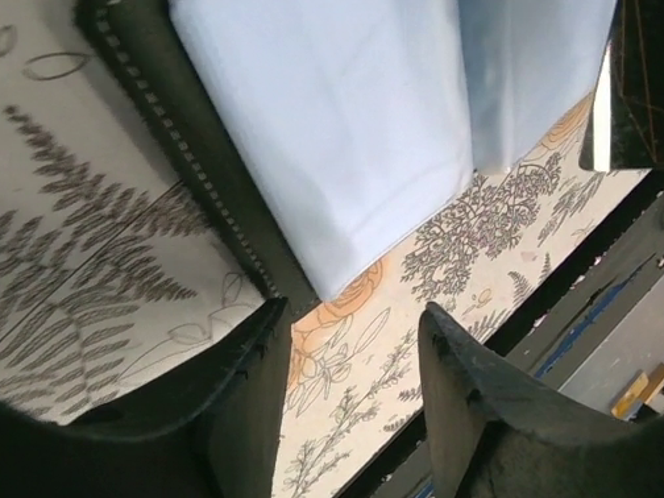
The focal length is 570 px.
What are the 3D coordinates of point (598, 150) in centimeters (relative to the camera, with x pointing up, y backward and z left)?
(2.3, -12.7, -6.2)

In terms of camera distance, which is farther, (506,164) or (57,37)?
(506,164)

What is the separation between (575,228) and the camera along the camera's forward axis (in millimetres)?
269

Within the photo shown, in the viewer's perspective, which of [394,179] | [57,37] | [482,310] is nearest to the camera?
[57,37]

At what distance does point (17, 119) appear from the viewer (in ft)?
0.314

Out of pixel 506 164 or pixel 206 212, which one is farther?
pixel 506 164

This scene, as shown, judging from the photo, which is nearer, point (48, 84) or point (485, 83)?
point (48, 84)

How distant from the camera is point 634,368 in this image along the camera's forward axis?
545 mm

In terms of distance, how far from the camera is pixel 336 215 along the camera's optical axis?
14.4cm

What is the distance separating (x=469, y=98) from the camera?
5.85 inches

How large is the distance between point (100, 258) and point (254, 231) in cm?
3.3

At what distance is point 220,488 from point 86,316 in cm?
6.7

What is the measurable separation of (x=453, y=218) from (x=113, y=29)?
5.17 inches

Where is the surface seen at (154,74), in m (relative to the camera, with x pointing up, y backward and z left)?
(0.030, -0.099, 0.030)

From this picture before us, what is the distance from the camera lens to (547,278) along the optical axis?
0.289 meters

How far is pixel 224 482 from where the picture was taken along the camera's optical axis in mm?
75

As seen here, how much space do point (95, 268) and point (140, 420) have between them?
0.188 feet

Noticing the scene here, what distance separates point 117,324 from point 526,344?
0.241 metres

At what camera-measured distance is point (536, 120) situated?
0.560 ft

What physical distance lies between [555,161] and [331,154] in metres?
0.126

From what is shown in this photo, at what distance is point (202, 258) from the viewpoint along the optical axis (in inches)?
5.38

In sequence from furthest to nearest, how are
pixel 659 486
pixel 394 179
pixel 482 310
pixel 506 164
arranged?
pixel 482 310 > pixel 506 164 > pixel 394 179 > pixel 659 486

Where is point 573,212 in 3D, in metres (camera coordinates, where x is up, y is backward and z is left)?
(0.017, -0.257, -0.113)
